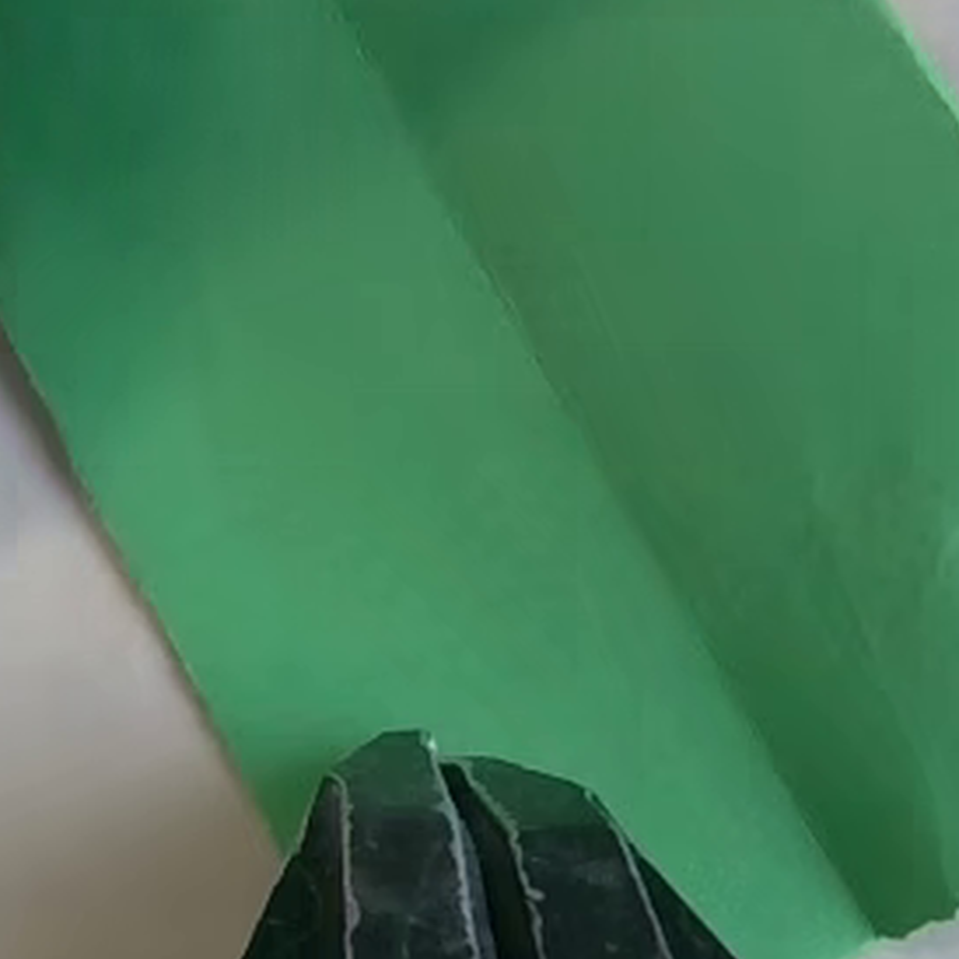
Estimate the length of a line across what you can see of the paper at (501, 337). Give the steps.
True size ≈ 7.5 cm
Edge pixels: (120, 543), (945, 98)
Size in the image = √((945 - 120)² + (543 - 98)²) = 937 px
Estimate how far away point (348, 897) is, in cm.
7.1
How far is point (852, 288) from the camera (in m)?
0.107
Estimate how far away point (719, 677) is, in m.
0.115
